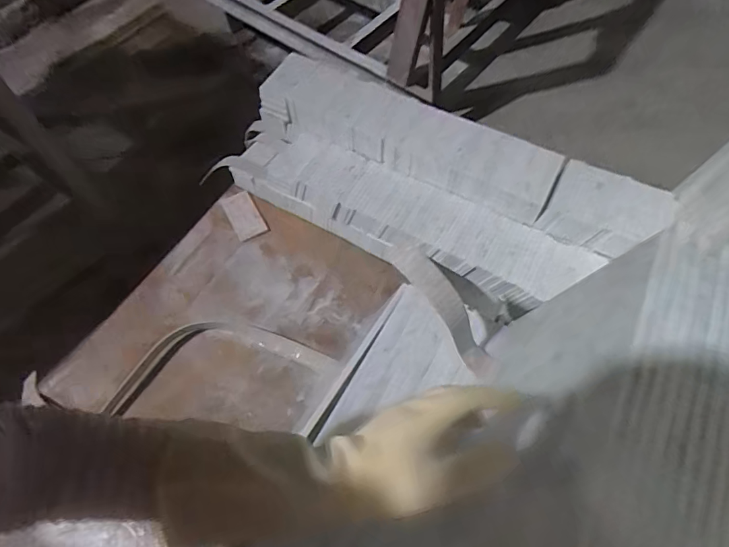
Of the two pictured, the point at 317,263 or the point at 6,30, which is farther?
the point at 6,30

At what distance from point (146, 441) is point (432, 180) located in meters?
0.793

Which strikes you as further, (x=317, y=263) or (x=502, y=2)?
(x=502, y=2)

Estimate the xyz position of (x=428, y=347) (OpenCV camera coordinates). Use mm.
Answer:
(97, 113, 664)

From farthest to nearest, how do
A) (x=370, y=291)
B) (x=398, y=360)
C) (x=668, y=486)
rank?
(x=370, y=291) > (x=398, y=360) > (x=668, y=486)

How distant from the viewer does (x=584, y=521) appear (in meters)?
0.299

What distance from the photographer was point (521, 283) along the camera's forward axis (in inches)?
34.77

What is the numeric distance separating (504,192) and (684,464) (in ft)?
2.253

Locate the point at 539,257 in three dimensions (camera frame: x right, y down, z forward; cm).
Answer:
(36.2, -3.3, 90.5)

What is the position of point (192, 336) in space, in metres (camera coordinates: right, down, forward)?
(-0.377, 0.138, 0.957)

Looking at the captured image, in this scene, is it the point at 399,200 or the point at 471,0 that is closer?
the point at 399,200

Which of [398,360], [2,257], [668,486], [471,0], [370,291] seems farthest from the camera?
[471,0]

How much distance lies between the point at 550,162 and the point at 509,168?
0.086 m

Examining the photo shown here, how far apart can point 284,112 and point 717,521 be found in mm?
1020

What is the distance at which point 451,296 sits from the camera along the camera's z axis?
1.814 ft

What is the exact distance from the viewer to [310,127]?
1051 mm

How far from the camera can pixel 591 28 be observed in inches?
67.42

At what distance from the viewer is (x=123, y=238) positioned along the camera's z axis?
1.328 metres

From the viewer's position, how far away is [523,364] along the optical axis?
54.2 cm

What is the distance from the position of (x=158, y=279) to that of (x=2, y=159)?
79.9 cm

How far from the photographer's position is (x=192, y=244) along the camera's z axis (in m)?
1.088

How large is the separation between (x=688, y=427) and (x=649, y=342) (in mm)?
65

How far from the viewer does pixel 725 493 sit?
298 millimetres
